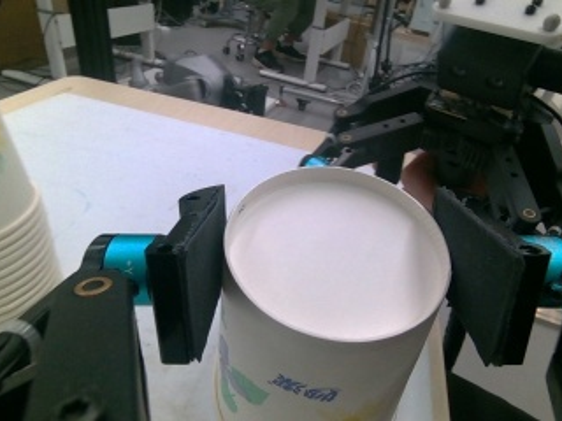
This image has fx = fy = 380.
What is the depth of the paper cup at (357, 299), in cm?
8.8
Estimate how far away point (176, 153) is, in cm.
44.2
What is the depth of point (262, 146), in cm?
48.8
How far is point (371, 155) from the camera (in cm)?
20.6
